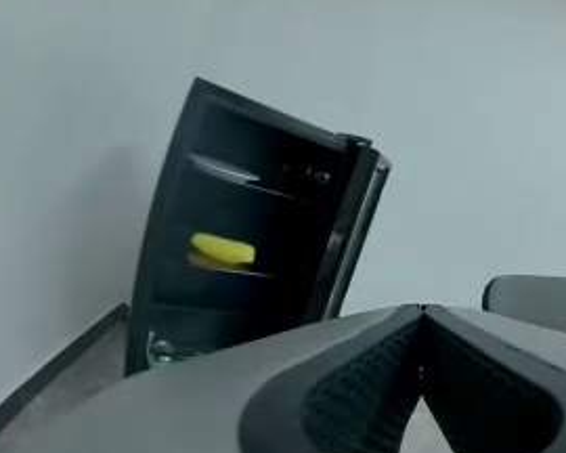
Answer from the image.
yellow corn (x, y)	(223, 248)
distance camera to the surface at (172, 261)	96.4 centimetres
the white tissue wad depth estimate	White tissue wad not visible
